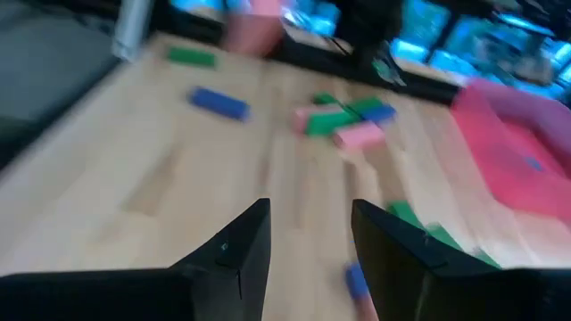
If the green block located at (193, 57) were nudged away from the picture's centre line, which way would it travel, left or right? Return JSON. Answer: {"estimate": "left"}
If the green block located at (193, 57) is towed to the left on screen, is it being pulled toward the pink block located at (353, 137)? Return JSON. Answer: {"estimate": "no"}
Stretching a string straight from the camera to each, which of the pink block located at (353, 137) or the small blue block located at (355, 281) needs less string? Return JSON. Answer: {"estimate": "the small blue block"}
